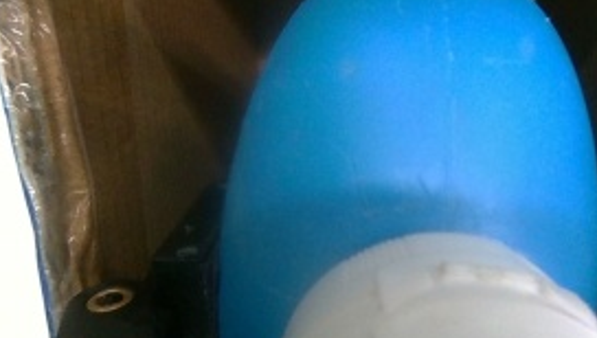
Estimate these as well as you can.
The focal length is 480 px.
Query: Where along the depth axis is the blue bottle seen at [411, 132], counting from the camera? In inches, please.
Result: Close to 2.6 in.
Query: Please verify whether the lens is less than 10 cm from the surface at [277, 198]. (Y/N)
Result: Y
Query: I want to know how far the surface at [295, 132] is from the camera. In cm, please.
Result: Looks like 7.2 cm.
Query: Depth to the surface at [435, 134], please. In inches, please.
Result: Looks like 2.6 in.
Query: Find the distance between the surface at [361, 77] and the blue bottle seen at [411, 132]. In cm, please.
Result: I'd say 1.1 cm.
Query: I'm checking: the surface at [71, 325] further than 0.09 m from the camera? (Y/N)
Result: N
